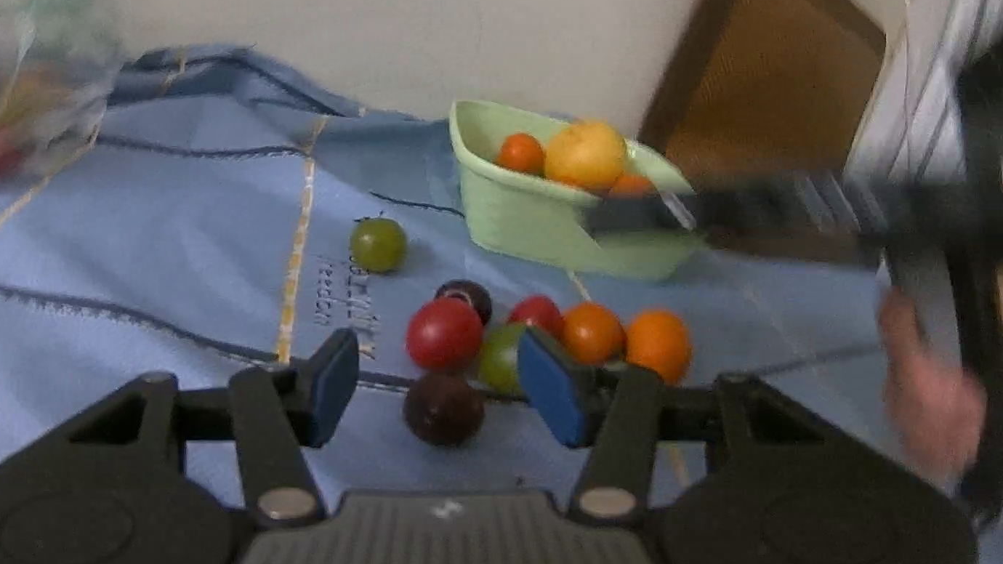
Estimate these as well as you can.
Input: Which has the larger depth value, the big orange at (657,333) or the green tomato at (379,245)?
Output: green tomato
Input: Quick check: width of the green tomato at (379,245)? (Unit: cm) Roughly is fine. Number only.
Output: 3
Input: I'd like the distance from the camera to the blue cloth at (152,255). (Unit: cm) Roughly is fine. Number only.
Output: 22
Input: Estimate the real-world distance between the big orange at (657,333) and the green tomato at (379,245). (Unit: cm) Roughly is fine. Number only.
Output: 13
